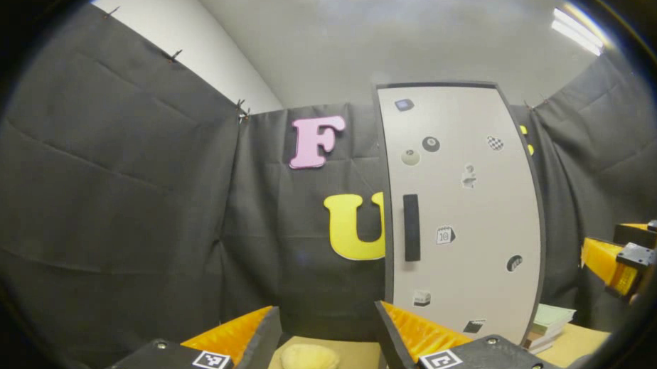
Q: For this image, determine the depth of pixel x=331, y=123. Reply in plain English.
A: In camera coordinates, pixel x=331, y=123 has a depth of 114.8 cm.
Q: Camera distance of pixel x=300, y=161? Reply in plain English.
A: From the viewpoint of this photo, pixel x=300, y=161 is 109.5 cm away.
Q: Is the separation between pixel x=289, y=122 and the camera under 80 cm?
A: no
